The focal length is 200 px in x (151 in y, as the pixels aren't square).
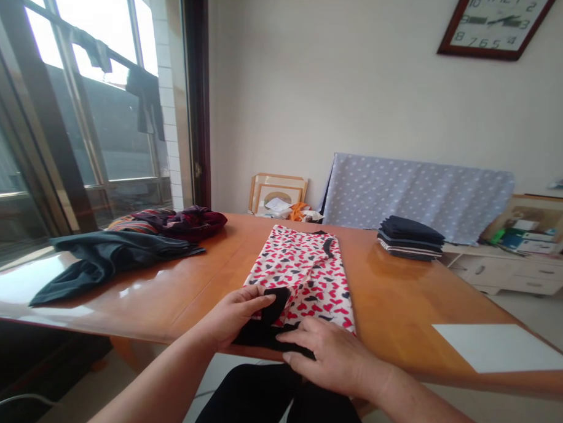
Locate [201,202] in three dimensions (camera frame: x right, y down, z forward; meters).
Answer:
(-0.664, -0.092, 1.691)

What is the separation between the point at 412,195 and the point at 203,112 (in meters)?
1.684

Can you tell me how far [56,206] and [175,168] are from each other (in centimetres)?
88.6

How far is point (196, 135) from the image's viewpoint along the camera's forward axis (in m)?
1.406

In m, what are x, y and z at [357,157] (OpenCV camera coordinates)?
(0.549, -0.506, 1.408)

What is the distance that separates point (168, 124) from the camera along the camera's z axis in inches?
57.50

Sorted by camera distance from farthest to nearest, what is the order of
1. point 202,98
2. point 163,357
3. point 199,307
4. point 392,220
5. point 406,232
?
point 202,98
point 392,220
point 406,232
point 199,307
point 163,357

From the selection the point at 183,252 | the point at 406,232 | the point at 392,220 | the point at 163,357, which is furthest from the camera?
the point at 392,220

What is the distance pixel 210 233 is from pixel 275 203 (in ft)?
3.258

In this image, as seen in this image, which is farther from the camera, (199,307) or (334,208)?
(334,208)

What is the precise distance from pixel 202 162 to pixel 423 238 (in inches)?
59.53

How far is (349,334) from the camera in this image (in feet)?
0.935

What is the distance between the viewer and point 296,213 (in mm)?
1541

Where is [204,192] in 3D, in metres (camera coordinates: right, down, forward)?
(-0.625, -0.203, 1.667)

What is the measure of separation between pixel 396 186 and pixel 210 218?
1366 mm

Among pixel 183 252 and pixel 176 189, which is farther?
pixel 176 189

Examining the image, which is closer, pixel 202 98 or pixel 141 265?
pixel 141 265

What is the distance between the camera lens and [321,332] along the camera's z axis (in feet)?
0.914

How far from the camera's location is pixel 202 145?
4.839 feet

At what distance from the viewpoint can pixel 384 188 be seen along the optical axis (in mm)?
1479

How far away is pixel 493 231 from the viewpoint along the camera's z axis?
163.5 centimetres

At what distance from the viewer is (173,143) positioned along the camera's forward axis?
1.506 meters

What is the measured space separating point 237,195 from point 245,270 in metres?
1.422
